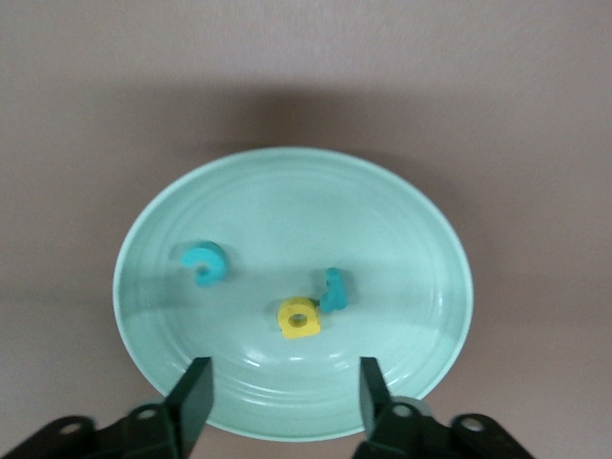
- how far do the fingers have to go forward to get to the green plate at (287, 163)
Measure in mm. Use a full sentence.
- In the pointing direction, the distance still to close between the jaws and the green plate at (287, 163) is 27 millimetres.
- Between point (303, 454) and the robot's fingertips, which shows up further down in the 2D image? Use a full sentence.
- In the 2D image, point (303, 454) appears further down.
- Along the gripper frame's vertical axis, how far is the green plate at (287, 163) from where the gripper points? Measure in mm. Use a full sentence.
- The TCP, moving up or down in the tool frame to center on the green plate at (287, 163), needs to go 95 millimetres up.
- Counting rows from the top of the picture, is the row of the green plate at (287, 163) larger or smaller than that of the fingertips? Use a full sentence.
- The row number is smaller for the green plate at (287, 163).
